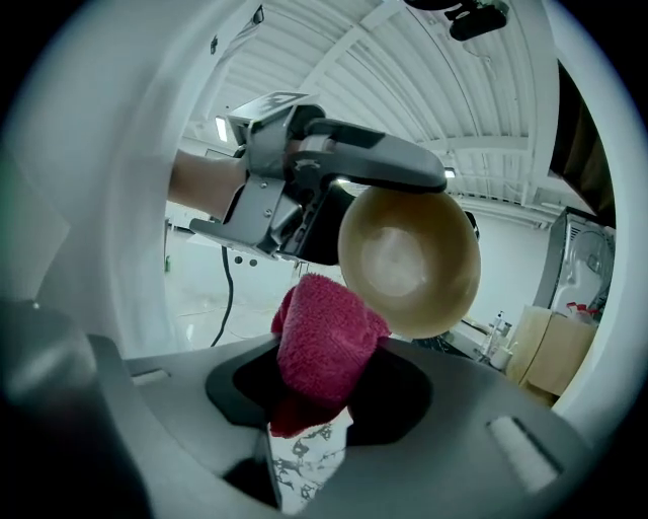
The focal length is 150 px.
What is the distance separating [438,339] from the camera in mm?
590

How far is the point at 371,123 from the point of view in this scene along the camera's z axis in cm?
182.6

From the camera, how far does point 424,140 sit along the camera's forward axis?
5.444 ft
